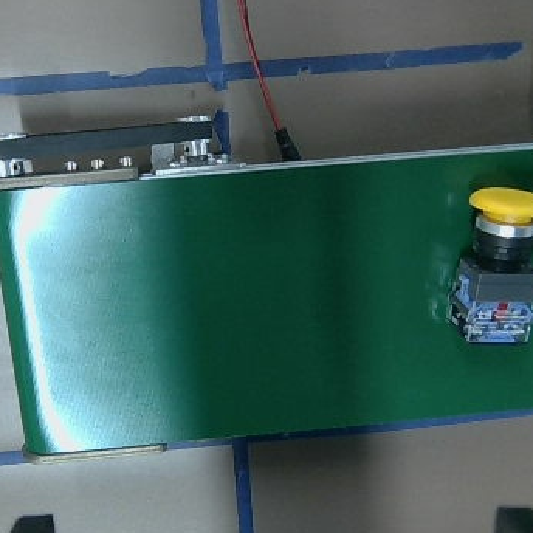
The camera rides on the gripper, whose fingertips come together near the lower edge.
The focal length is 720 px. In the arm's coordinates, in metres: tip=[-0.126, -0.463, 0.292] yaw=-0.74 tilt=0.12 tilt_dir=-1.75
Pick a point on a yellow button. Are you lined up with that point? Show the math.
Yellow button: pixel (504, 205)
Where the gripper would land: (213, 288)
Error right in the picture ≈ 0.148 m
Error up in the picture ≈ 0.043 m
Picture right, in the arm's axes = (cos(yaw), sin(yaw)) = (cos(-0.74), sin(-0.74)) = (0.738, -0.674)
Picture up, in the arm's axes = (-sin(yaw), cos(yaw)) = (0.674, 0.738)
Move = error right × picture right + error up × picture up = 0.148 × (0.738, -0.674) + 0.043 × (0.674, 0.738) = (0.138, -0.068) m
Target = tip + move = (-0.126, -0.463) + (0.138, -0.068) = (0.012, -0.531) m
Distance to move = √(0.138² + (-0.068)²) = 0.154 m
Lined up (within 0.02 m)? 0.154 ≥ 0.02, so no
